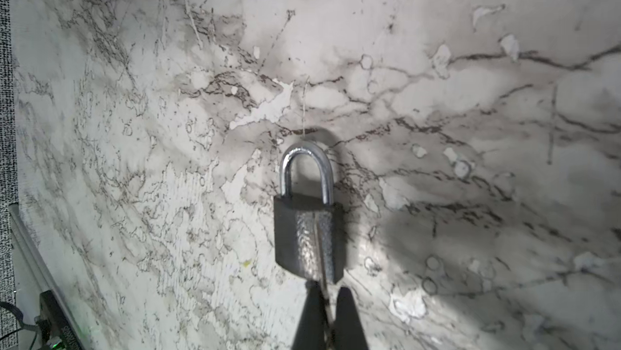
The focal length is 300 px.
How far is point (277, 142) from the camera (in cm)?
13.9
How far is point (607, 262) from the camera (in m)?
0.08
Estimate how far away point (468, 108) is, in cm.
9.2
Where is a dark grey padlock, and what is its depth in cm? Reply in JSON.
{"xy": [307, 218], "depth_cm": 11.4}
